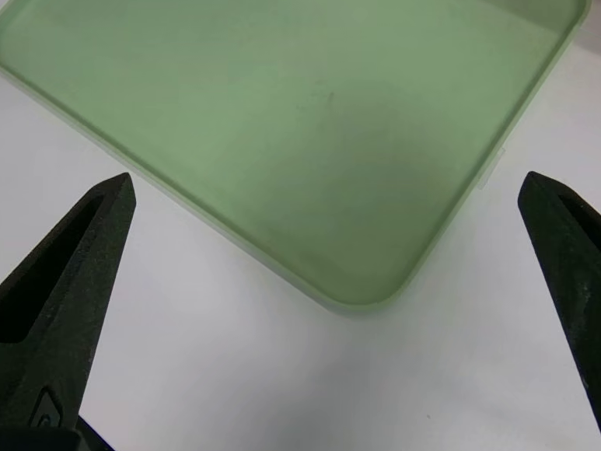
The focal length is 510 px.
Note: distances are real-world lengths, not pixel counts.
the point at 347,151 / the point at 169,422 distance: 19.8 cm
the point at 232,240 / the point at 59,247 distance: 22.3 cm
the point at 149,429 / the point at 378,152 distance: 21.8 cm
the point at 294,298 distance from lens: 30.5 cm
distance camera to the point at 169,422: 29.6 cm
camera proximity the point at 232,240 vs the point at 59,247: The point at 59,247
sensor-to-point at 378,152 distance: 32.1 cm
the point at 347,151 observed depth: 32.5 cm
